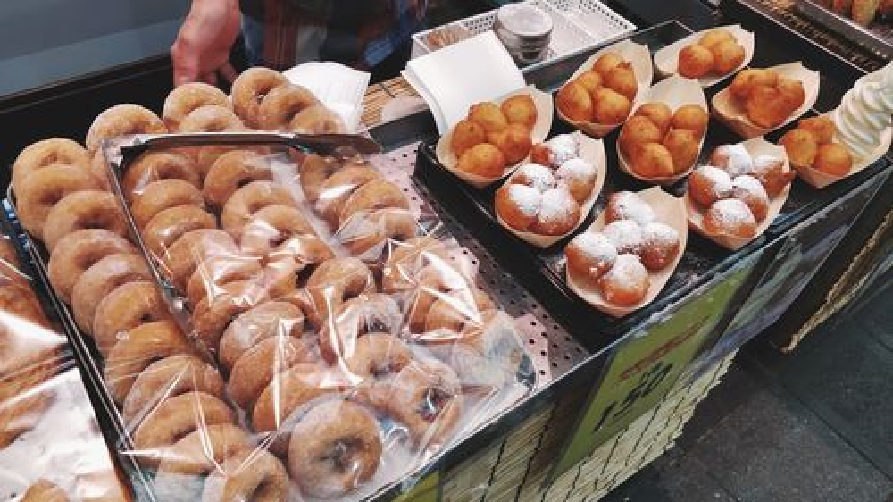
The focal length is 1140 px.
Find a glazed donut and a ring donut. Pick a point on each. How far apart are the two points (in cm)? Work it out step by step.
Glazed donut: pixel (168, 384), depth ≈ 87.4 cm
Ring donut: pixel (334, 449), depth ≈ 87.2 cm
Offset in the image plane ≈ 13.7 cm
Depth offset = 87.4 - 87.2 = 0.2 cm
Distance = sqrt(offset in the image plane^2 + depth offset^2) = sqrt(13.7^2 + 0.2^2) = 13.7 cm
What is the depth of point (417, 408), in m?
0.915
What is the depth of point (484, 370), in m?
0.968
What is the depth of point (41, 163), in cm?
103.0
